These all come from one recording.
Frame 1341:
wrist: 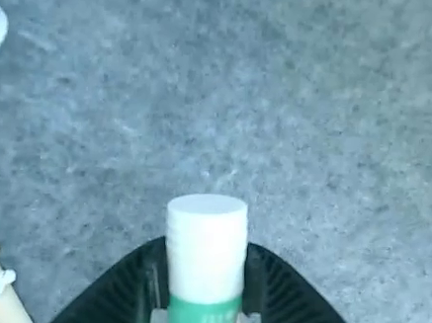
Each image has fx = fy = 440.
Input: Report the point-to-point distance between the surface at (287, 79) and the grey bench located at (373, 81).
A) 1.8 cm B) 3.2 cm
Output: B) 3.2 cm
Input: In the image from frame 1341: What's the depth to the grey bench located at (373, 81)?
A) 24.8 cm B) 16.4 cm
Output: B) 16.4 cm
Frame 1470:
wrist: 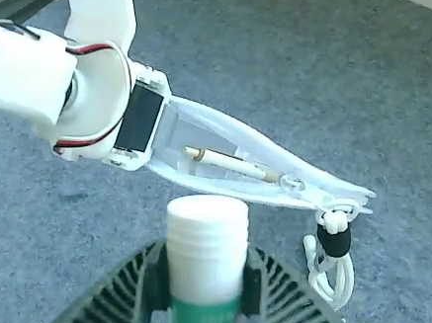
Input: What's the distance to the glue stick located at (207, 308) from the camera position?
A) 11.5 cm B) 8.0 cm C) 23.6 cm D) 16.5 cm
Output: A) 11.5 cm
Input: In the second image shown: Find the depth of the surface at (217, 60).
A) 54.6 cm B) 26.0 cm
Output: A) 54.6 cm
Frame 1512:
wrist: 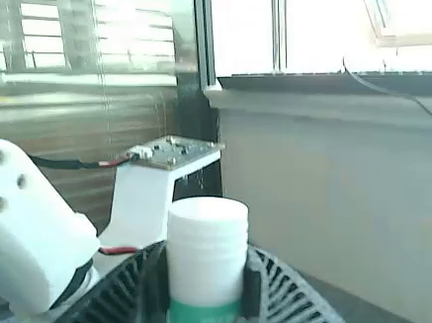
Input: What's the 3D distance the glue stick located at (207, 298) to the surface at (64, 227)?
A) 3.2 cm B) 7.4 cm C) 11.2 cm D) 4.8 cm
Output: B) 7.4 cm
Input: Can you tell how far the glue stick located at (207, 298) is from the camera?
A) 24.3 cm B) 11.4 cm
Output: B) 11.4 cm
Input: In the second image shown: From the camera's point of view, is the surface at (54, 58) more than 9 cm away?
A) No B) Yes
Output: B) Yes
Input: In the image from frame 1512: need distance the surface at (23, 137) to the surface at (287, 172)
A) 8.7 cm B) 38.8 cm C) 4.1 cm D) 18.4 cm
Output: B) 38.8 cm
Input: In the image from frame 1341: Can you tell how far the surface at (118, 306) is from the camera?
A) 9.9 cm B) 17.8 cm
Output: A) 9.9 cm
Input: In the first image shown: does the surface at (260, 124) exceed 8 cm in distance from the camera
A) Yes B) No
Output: A) Yes
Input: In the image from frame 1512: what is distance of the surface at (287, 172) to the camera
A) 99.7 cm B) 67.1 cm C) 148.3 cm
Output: B) 67.1 cm
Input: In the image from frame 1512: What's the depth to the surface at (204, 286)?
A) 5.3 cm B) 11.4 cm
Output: B) 11.4 cm
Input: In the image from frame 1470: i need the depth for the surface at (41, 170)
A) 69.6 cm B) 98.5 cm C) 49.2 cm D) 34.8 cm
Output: C) 49.2 cm
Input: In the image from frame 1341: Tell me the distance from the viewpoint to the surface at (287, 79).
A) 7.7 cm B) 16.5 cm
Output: B) 16.5 cm
